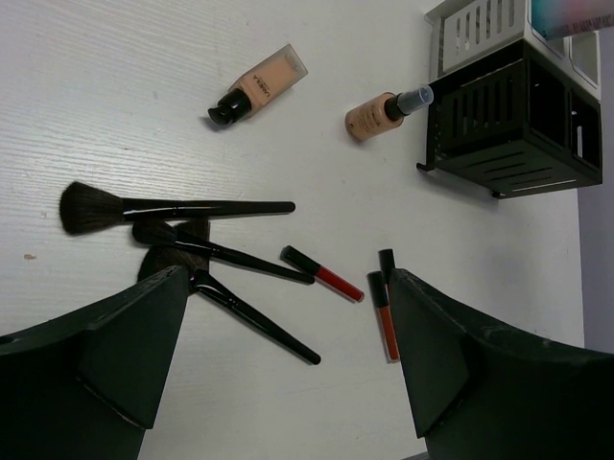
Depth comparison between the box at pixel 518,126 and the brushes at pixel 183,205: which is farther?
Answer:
The box.
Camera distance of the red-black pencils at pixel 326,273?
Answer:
37 centimetres.
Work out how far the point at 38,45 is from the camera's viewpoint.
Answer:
26 centimetres.
